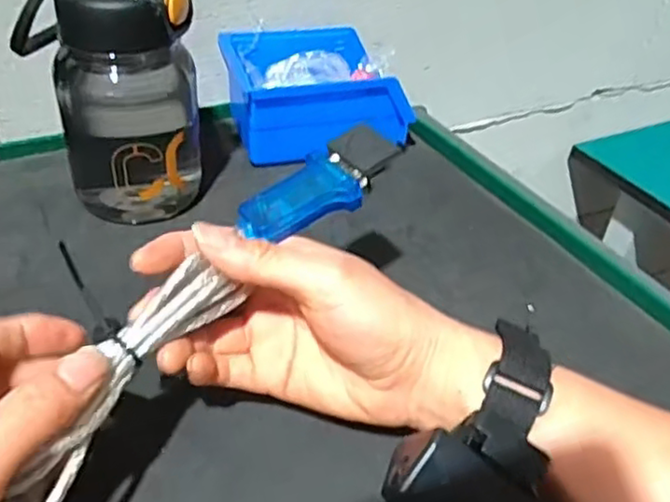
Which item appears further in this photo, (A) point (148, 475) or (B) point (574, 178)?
(B) point (574, 178)

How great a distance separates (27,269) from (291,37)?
29.1 cm

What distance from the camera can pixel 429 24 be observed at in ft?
2.534

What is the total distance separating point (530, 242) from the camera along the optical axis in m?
0.472

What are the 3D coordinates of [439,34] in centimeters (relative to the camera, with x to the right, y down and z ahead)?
(11.9, -24.9, 77.8)

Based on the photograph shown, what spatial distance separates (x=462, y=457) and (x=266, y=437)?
111mm

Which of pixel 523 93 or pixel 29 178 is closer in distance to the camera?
pixel 29 178

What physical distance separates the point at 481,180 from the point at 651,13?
1.511ft

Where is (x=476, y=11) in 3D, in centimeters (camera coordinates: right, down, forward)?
(15.9, -26.9, 76.2)

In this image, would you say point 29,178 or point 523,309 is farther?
point 29,178

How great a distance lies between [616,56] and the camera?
0.848 m

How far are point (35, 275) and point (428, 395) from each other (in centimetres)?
26.7

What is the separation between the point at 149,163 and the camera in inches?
17.18

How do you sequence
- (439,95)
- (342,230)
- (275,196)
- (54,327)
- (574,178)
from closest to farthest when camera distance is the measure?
(54,327), (275,196), (342,230), (439,95), (574,178)

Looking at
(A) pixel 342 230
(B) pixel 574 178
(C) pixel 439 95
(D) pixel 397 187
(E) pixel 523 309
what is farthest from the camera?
(B) pixel 574 178

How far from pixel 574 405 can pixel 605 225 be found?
0.714 m

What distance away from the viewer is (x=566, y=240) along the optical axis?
471mm

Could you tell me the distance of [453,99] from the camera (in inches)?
32.09

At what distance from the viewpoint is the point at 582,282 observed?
444 millimetres

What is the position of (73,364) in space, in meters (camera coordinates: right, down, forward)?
(-0.097, 0.042, 0.251)

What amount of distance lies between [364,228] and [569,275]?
143 millimetres

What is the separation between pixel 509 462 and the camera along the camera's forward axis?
0.262 m

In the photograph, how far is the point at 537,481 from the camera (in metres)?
0.269
